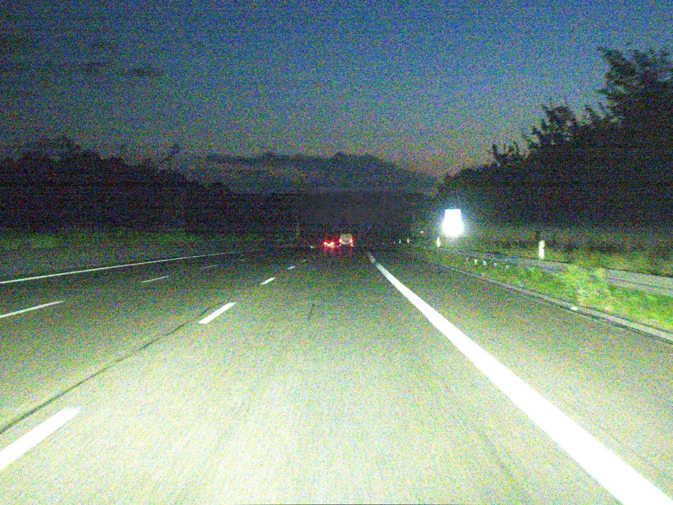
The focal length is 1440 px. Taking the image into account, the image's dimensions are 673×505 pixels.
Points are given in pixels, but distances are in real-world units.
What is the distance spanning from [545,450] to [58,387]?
17.7 ft

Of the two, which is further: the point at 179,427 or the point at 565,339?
the point at 565,339

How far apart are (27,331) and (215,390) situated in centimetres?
754

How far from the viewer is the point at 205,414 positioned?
11.9 meters

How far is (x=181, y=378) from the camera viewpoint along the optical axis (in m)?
14.4

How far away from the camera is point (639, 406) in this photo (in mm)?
12664

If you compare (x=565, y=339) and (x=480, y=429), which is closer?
(x=480, y=429)

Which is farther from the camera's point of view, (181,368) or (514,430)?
(181,368)

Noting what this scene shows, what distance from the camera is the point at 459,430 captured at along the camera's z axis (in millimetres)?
11107

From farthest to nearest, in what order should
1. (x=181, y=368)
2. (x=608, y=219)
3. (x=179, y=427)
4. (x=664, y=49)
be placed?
(x=608, y=219) > (x=664, y=49) > (x=181, y=368) > (x=179, y=427)

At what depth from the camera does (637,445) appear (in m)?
10.4

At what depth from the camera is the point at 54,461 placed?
30.6 ft

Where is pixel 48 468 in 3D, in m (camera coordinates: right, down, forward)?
(-1.81, 1.34, 9.06)

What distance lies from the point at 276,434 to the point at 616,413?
3232mm

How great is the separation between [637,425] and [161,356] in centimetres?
690

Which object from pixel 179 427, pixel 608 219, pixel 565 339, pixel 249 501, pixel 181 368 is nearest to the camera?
pixel 249 501

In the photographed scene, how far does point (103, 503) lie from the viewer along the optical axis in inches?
313

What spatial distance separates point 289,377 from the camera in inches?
581

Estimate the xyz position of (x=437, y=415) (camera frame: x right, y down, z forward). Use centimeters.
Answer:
(84, 136, 1205)

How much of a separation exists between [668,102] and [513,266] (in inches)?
424

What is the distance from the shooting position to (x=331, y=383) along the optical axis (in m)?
14.3

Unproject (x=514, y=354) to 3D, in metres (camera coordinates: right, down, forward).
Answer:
(2.19, 1.25, 17.71)

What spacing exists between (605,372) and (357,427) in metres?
5.44
